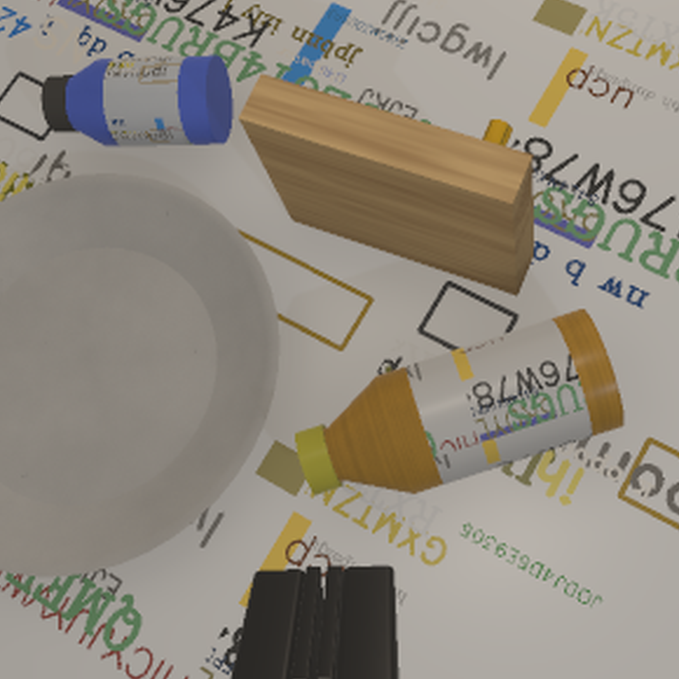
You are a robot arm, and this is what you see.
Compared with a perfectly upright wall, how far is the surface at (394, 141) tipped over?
Around 90 deg
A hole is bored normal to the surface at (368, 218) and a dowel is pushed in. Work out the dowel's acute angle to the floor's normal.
Around 90 deg
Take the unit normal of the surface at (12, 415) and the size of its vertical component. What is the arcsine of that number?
Around 90 deg
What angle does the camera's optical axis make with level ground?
Around 68 deg
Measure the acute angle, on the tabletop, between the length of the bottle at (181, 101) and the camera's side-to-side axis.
Around 4 deg
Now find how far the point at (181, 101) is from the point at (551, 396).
Around 25 cm
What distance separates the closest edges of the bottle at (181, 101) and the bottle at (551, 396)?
Around 16 cm
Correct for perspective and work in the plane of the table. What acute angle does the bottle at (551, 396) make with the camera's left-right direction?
Around 16 deg
